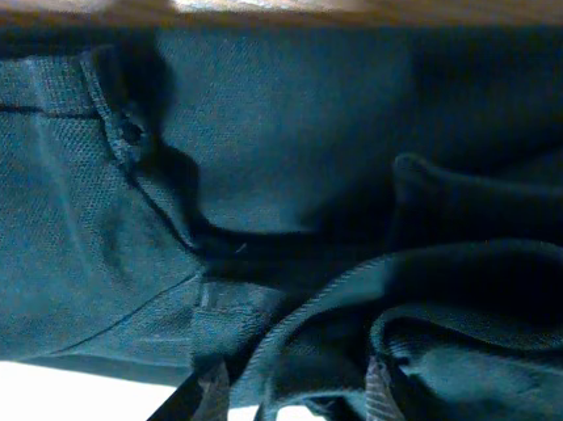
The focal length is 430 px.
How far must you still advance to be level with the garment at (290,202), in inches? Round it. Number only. 2
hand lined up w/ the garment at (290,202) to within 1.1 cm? No
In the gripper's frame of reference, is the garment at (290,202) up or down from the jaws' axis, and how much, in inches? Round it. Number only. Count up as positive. 1
